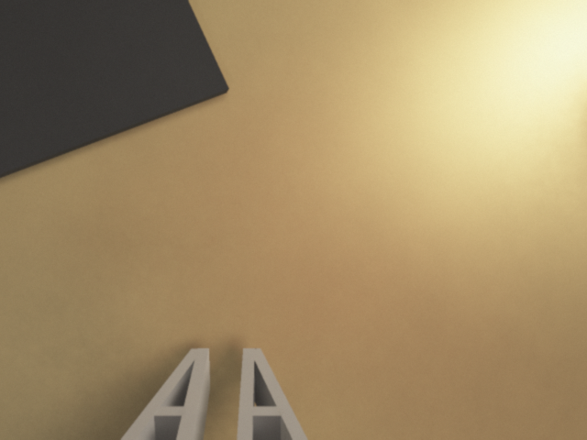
whether the spot at pixel (x=371, y=27) is farther from the viewer than the tile seen at (x=64, y=71) yep
Give the depth of the spot at pixel (x=564, y=97) relative to the camera. [cm] 21.3
between the spot at pixel (x=535, y=4) and the spot at pixel (x=304, y=221) which is further from camera spot at pixel (x=535, y=4)
